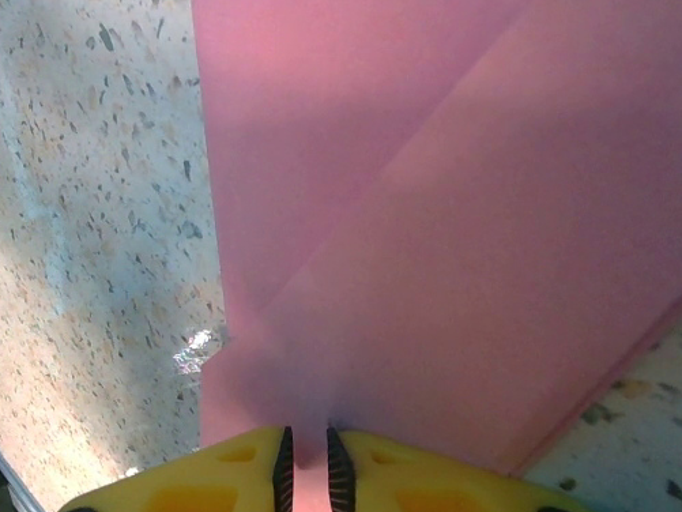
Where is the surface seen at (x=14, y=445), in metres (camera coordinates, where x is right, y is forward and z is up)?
(-0.176, 0.274, -0.102)

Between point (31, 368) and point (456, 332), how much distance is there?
19.2 centimetres

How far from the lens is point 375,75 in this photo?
6.4cm

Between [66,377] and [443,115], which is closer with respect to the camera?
[443,115]

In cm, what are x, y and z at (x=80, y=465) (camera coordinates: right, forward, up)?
(-10.2, 20.3, -8.2)

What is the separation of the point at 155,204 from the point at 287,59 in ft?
0.155

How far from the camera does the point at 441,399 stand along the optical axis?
0.074 m

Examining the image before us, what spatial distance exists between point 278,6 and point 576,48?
1.48 inches

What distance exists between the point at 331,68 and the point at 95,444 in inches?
6.63

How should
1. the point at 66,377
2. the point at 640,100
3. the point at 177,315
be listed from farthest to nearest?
the point at 66,377, the point at 177,315, the point at 640,100

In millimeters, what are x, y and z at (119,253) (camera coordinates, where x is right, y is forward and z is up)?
(-52, 121, 0)

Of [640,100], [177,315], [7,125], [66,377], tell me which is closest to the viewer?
[640,100]

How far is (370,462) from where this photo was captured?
75mm

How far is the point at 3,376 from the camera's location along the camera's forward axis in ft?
0.769

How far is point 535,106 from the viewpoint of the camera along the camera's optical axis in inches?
2.12

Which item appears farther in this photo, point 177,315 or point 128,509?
point 177,315

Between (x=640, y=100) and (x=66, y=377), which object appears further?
(x=66, y=377)

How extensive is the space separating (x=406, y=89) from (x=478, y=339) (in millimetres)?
31

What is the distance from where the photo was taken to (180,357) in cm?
11.9

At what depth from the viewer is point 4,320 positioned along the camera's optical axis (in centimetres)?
20.2

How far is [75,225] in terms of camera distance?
130mm

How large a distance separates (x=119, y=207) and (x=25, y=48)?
0.044 m

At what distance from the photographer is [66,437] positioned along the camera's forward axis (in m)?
0.202
